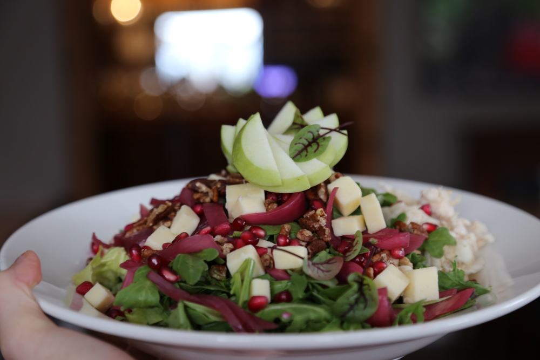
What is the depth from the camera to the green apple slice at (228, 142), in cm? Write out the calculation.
Edge pixels: (232, 125), (229, 163)
Real span across the view ≈ 2.4 cm
Apparent span = √((232 - 229)² + (163 - 125)²) = 38 px
Focal length ≈ 720 px
Distance = focal length · real span / apparent span = 720 · 2.4 / 38 = 45.5 cm
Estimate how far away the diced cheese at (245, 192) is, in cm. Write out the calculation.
Edge pixels: (225, 198), (264, 198)
Real span across the view ≈ 2.1 cm
Apparent span = 264 - 225 = 39 px
Distance = focal length · real span / apparent span = 720 · 2.1 / 39 = 38.8 cm
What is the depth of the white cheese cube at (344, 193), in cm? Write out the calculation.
Edge pixels: (335, 179), (355, 210)
Real span across the view ≈ 2.0 cm
Apparent span = √((355 - 335)² + (210 - 179)²) = 37 px
Distance = focal length · real span / apparent span = 720 · 2.0 / 37 = 38.9 cm
